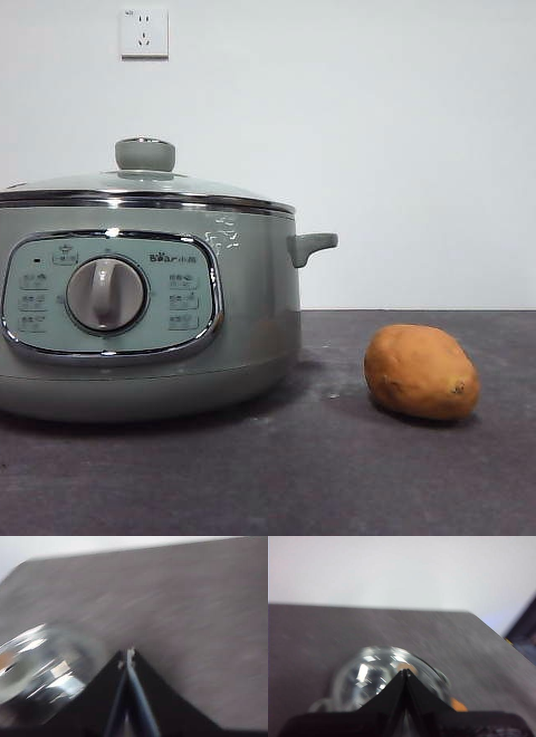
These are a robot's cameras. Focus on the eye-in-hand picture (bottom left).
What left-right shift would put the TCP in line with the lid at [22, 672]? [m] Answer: Left by 0.125 metres
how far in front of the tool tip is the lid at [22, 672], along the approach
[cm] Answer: 25.0 centimetres
